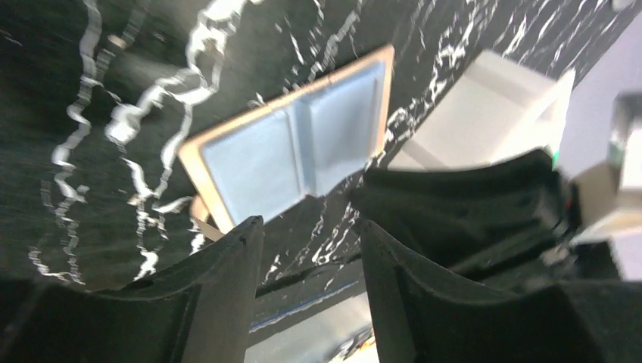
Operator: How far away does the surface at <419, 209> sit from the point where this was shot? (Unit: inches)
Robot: 8.0 in.
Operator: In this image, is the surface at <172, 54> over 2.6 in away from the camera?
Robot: Yes.
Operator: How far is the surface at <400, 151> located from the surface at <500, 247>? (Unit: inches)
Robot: 7.0 in.
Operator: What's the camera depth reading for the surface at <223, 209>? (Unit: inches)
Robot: 8.7 in.
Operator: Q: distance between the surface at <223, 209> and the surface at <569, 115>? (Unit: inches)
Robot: 29.8 in.
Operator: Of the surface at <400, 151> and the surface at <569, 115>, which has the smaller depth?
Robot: The surface at <400, 151>.
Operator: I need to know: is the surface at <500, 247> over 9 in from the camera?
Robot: No.
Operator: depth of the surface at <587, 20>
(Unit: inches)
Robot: 16.8 in.
